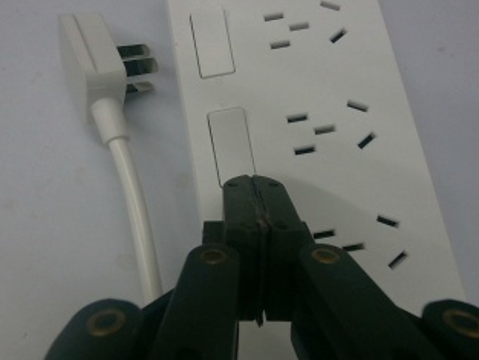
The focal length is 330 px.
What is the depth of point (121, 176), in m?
0.127
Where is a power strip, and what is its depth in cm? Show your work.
Location: (297, 111)
Edge pixels: (196, 184), (412, 122)
Size in the image = sqrt((412 - 196)^2 + (184 - 122)^2) = 225 px
Actual size ≈ 8.4 cm
Distance from the camera = focal length * actual size / size in the image = 330 * 8.4 / 225 = 12.3 cm
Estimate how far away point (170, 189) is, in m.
0.149
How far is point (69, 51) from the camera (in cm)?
12.8
